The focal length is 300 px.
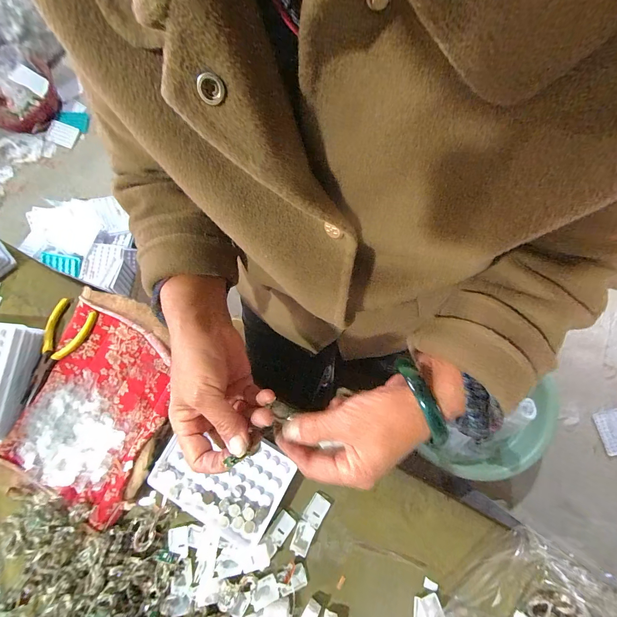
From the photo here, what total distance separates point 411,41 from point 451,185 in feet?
0.238

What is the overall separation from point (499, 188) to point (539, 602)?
38.2cm

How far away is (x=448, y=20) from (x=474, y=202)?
91 millimetres

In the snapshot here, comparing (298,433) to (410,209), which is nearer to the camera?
(410,209)

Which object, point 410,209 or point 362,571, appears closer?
point 410,209

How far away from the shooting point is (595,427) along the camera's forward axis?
3.103ft

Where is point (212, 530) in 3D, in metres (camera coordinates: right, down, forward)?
(-0.098, 0.226, 0.302)

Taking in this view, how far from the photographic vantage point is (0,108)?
1225mm

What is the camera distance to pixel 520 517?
86.6cm

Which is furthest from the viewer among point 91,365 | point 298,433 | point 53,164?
point 53,164

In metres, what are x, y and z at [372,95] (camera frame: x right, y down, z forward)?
(0.030, -0.100, 0.138)

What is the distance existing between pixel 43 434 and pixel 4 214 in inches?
53.56

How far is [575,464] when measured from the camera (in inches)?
36.07

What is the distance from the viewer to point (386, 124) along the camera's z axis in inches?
5.57

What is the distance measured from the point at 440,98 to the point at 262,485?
0.341 m

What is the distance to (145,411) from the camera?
0.333 m

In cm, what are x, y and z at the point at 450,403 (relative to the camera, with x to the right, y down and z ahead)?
(10.2, 6.8, 21.3)

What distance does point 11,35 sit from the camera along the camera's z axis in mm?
1184

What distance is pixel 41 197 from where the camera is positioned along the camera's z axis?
1230 mm

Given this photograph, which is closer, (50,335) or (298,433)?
(298,433)

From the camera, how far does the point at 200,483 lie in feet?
1.006

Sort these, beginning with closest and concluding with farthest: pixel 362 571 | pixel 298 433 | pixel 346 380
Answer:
pixel 298 433
pixel 362 571
pixel 346 380

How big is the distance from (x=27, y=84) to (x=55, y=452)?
5.607ft
